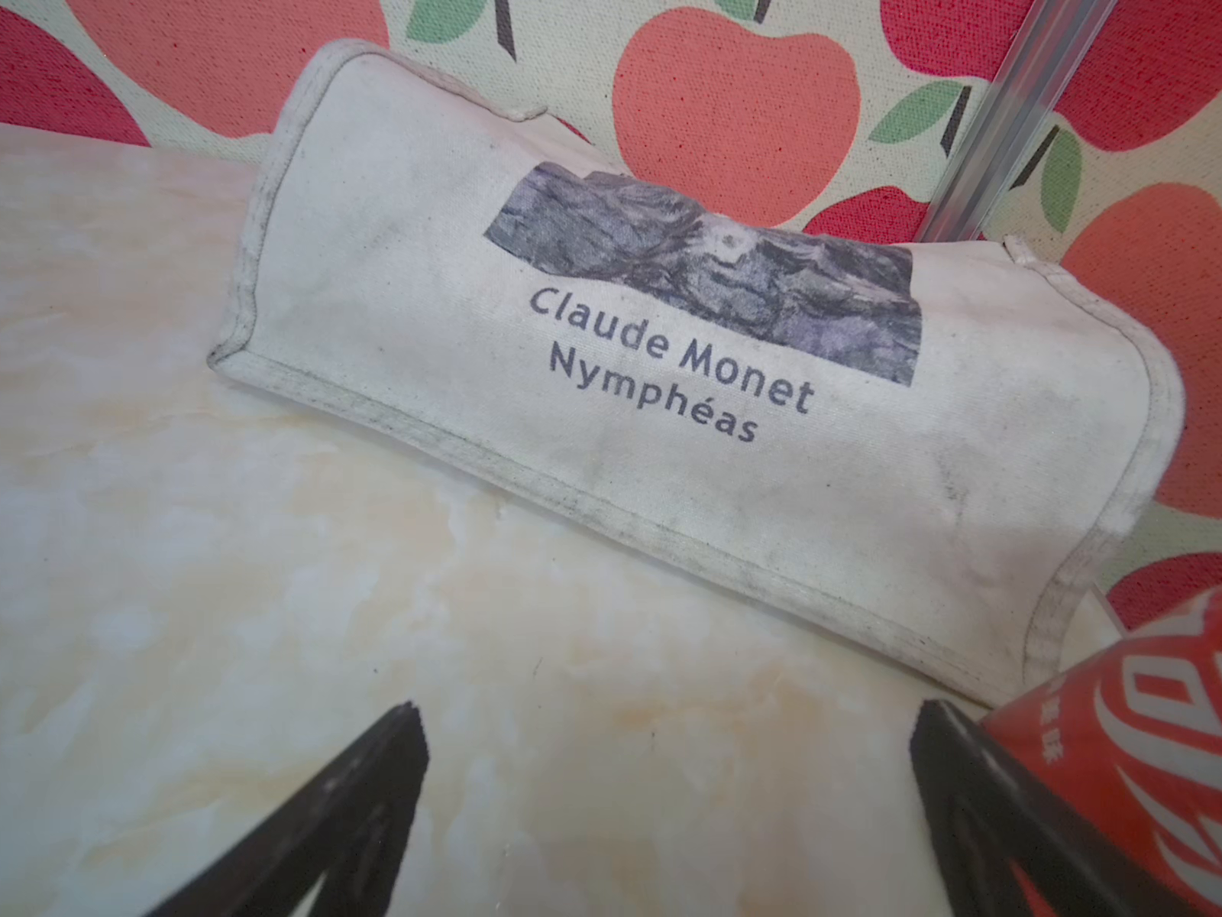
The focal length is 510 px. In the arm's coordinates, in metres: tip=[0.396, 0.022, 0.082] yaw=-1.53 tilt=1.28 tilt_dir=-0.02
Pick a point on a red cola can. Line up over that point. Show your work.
Red cola can: pixel (1213, 740)
Going straight down, the gripper lands at: (614, 826)
Gap right in the image ~ 0.097 m
Gap up in the image ~ -0.004 m
Image right, in the arm's axes = (cos(yaw), sin(yaw)) = (cos(-1.53), sin(-1.53)) = (0.041, -0.999)
Image up, in the arm's axes = (-sin(yaw), cos(yaw)) = (0.999, 0.041)
Move = gap right * image right + gap up * image up = 0.097 * (0.041, -0.999) + (-0.004) * (0.999, 0.041) = (0.000, -0.097) m
Goal = tip + move = (0.396, 0.022) + (0.000, -0.097) = (0.396, -0.075) m
Distance to move = sqrt(0.000**2 + (-0.097)**2) = 0.097 m
Lined up before the move (within 0.02 m)? 0.097 >= 0.02, so no
